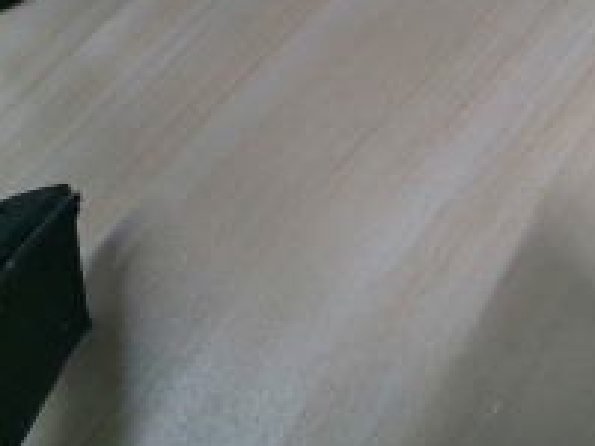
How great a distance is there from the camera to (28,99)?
0.117 meters

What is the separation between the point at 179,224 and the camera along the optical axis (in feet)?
0.355

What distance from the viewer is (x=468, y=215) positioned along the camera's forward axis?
11.0cm

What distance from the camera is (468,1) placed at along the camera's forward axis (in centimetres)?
12.8

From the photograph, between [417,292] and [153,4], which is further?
[153,4]

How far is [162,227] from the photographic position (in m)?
0.108

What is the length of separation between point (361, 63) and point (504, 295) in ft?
0.164

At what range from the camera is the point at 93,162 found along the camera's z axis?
4.44 inches

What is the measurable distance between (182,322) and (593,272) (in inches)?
2.62

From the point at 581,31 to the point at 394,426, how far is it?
85 mm

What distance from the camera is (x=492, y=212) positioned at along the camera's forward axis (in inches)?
4.33

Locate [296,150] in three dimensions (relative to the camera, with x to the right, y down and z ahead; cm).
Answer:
(0.0, -1.3, 11.4)

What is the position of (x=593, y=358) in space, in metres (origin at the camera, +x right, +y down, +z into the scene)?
(0.045, 0.021, 0.101)

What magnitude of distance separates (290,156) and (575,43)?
6.2cm

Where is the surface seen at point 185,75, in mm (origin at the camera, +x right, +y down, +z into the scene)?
(-21, -28, 120)

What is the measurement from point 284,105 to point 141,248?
3.6 centimetres

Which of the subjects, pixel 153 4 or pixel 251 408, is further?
pixel 153 4

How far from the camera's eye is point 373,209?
0.361 feet

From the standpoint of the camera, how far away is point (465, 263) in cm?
10.6
